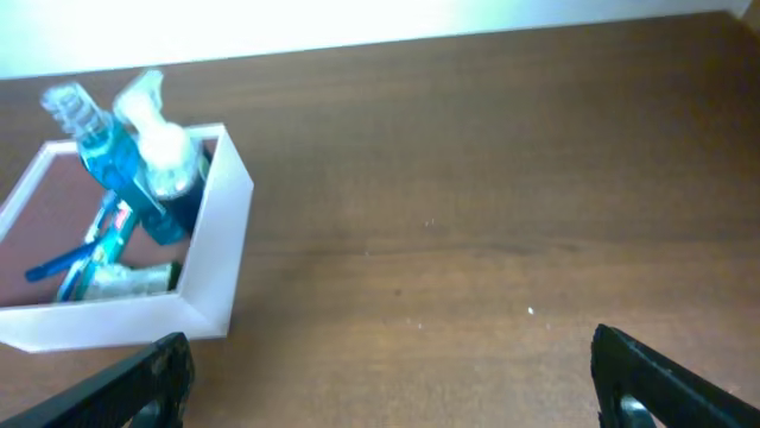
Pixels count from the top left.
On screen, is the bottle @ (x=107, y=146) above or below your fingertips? above
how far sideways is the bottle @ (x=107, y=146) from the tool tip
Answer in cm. left 23.3cm
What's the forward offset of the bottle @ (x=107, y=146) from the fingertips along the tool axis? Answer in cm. about 24.9cm
